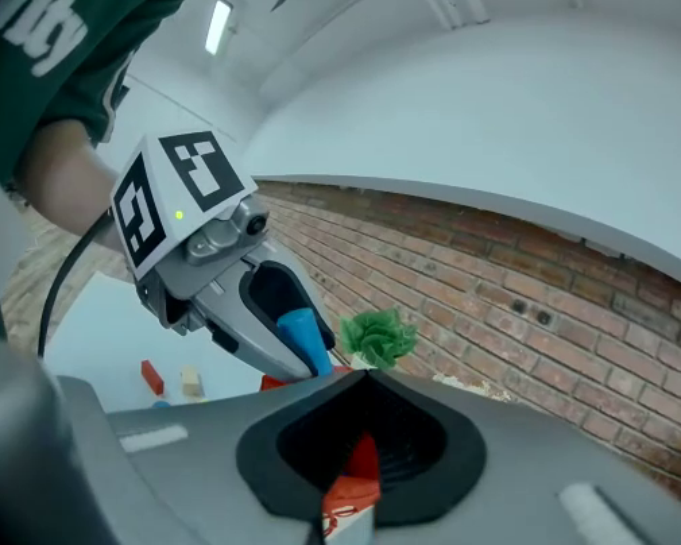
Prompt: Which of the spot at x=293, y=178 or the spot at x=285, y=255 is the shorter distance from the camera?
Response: the spot at x=285, y=255

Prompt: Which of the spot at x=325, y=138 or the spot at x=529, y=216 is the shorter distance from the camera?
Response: the spot at x=529, y=216

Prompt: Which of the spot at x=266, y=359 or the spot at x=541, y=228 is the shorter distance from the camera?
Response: the spot at x=266, y=359

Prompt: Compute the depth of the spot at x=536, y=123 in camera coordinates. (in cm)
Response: 34.7 cm

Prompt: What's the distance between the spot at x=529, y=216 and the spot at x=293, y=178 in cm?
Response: 142.2 cm

